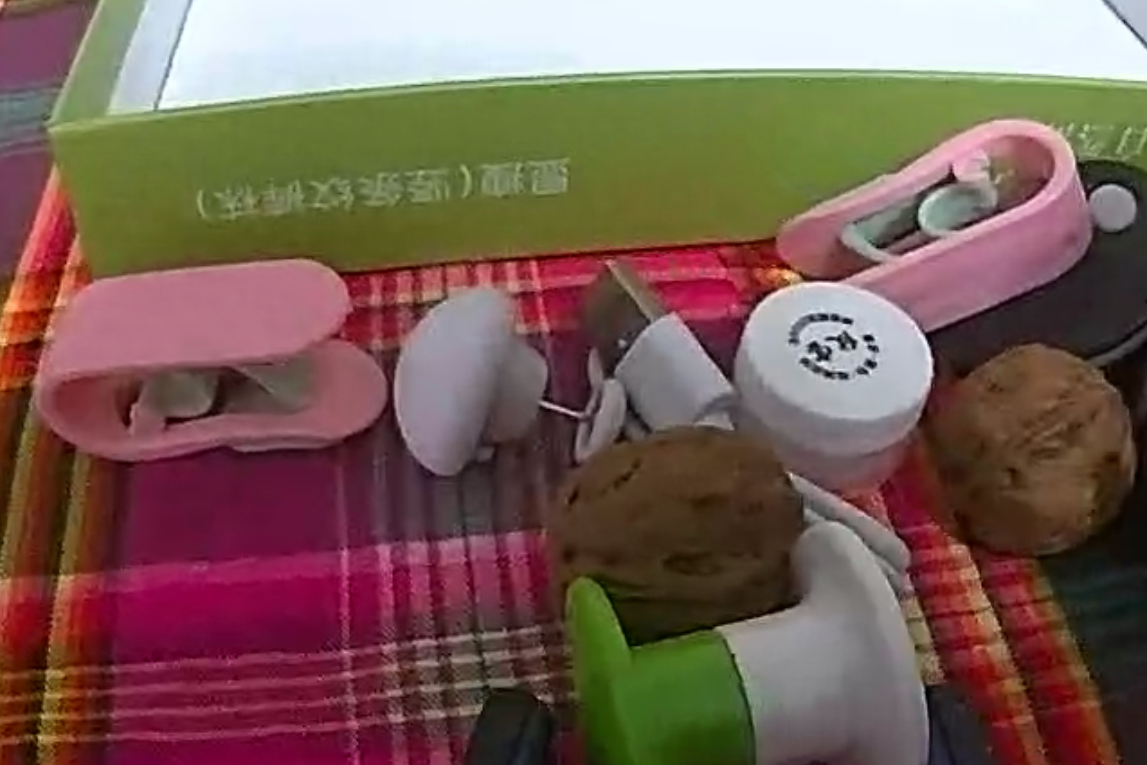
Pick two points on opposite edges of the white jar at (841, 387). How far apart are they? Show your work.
Actual span ≈ 2.7 cm
Opposite edges: (741, 337), (915, 424)
Span in pixels = √((915 − 741)² + (424 − 337)²) = 195 px
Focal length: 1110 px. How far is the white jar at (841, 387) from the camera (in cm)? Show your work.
Depth = focal length × actual span / span in pixels = 1110 × 2.7 / 195 = 15.4 cm
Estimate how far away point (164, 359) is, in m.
0.135
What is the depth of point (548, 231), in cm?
18.1
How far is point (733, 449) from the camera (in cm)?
13.7
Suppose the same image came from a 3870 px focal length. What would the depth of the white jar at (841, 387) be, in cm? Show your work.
Depth = focal length × actual span / span in pixels = 3870 × 2.7 / 195 = 53.6 cm
